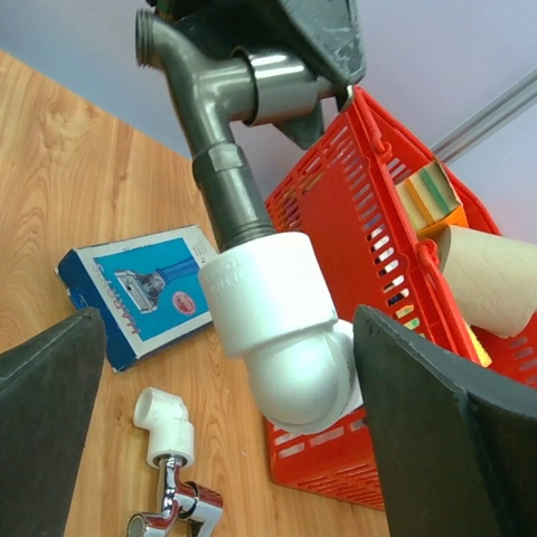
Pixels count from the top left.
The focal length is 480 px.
Prompt: Would the fingertips overshoot the level of the blue-and-white box at (129, 276) were the gripper moved 100mm forward along its axis?
Response: no

Prompt: Moving left or right — which one takes the gripper toward the white elbow fitting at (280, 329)?
Response: right

Prompt: Is the white elbow fitting to the left or right of the blue-and-white box at (129, 276) in the image?
Response: right

